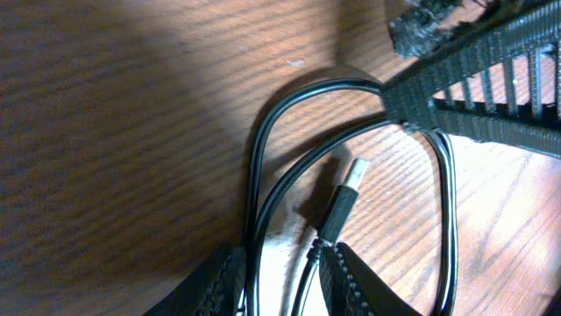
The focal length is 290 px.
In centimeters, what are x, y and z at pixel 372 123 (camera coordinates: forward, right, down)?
(12.3, 3.9, -1.5)

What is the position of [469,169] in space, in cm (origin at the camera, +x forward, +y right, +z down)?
(17.4, 11.5, 0.7)

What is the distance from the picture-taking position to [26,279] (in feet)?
0.230

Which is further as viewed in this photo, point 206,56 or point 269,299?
point 269,299

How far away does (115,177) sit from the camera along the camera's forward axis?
77 millimetres

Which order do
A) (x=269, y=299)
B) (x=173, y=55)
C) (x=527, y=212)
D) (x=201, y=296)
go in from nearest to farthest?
(x=201, y=296) → (x=173, y=55) → (x=269, y=299) → (x=527, y=212)

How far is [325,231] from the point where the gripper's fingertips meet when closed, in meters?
0.024

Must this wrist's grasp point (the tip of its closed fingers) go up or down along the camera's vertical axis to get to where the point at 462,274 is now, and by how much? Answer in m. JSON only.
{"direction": "down", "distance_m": 0.044}

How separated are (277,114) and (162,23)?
0.043m

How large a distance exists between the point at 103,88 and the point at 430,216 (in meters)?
0.163

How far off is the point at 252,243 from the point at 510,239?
22.8cm

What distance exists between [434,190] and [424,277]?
52 millimetres

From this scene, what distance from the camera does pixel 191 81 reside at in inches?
3.31

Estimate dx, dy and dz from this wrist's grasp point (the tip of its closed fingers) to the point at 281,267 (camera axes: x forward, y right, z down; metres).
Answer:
(0.015, 0.001, 0.009)

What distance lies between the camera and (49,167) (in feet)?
0.228

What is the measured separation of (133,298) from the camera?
3.29 inches

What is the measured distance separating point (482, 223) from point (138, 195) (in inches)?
8.37

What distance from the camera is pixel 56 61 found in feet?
0.221

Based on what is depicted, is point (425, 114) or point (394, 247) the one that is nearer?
point (425, 114)

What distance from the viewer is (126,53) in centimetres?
7.5

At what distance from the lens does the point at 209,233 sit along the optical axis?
9.3 cm

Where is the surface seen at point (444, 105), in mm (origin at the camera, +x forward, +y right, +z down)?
(89, 51, -17)

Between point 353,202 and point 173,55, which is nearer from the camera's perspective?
point 173,55

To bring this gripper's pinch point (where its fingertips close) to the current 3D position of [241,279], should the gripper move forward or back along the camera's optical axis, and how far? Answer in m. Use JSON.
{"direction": "back", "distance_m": 0.019}

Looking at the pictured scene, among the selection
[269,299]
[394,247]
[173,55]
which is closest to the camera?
[173,55]

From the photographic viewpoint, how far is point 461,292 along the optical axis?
0.191 m

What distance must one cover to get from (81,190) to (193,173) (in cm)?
2.9
